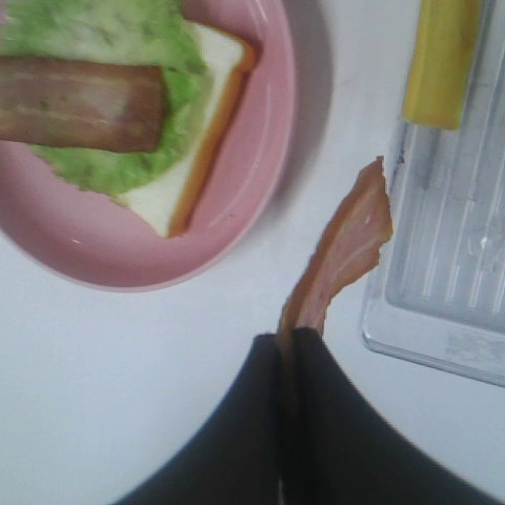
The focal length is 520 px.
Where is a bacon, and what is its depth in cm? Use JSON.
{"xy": [56, 102], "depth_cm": 27.2}
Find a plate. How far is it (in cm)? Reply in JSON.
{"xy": [98, 244], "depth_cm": 30.5}
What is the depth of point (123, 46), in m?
0.262
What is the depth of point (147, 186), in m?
0.274
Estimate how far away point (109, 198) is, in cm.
27.8
